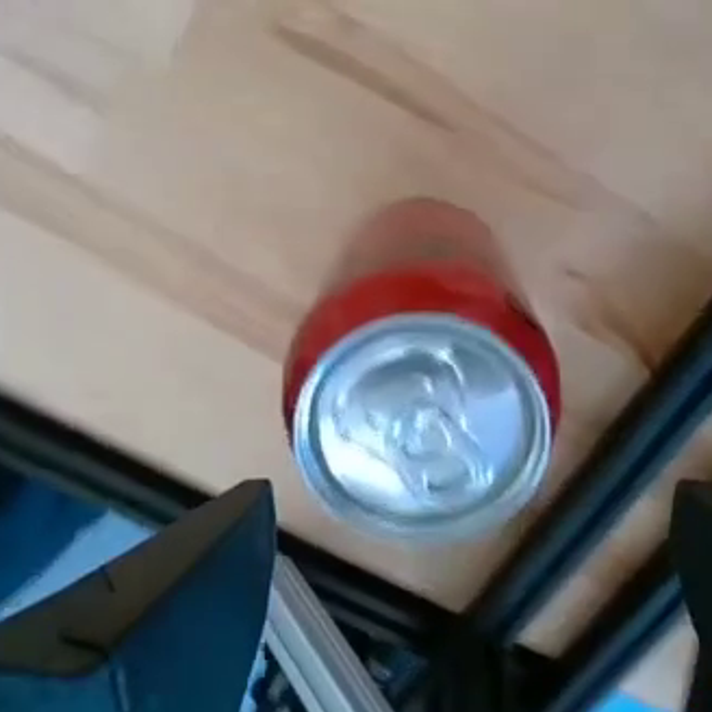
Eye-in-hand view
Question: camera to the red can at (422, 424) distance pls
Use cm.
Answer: I'd estimate 16.0 cm.

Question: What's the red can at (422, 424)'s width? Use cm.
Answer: Around 6.2 cm, I'd say.

